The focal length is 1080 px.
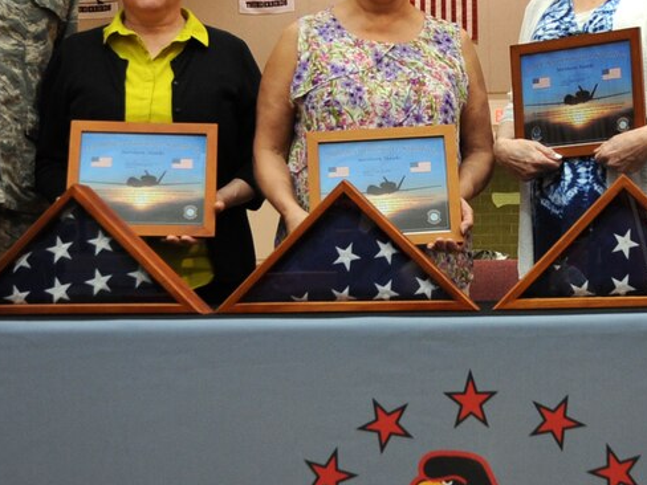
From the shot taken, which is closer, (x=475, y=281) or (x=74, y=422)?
(x=74, y=422)

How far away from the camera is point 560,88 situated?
2.07m

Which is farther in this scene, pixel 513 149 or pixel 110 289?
pixel 513 149

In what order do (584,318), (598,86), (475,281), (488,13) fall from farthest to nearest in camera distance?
(488,13), (475,281), (598,86), (584,318)

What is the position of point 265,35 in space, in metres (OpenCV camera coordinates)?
(-0.51, -1.86, 9.72)

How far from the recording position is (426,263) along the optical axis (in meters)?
1.66

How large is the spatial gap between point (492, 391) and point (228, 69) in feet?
3.71

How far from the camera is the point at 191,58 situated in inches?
94.1

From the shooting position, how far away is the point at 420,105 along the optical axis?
225 cm

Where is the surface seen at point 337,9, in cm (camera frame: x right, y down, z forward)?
(3, -52, 240)

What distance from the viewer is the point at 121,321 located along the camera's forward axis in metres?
1.64

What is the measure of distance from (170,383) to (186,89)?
91 cm

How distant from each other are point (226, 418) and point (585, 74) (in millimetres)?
967

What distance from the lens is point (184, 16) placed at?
8.12 ft

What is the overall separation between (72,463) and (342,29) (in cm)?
114

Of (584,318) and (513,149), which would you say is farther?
(513,149)

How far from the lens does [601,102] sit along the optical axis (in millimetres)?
2026

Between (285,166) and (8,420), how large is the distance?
0.91 meters

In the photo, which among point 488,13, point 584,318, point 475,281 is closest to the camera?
point 584,318

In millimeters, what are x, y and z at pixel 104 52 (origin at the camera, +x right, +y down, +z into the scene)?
(-464, -408, 2376)

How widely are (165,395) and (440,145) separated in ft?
2.10

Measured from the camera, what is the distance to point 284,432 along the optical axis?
159 cm

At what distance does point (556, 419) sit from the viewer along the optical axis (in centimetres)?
153
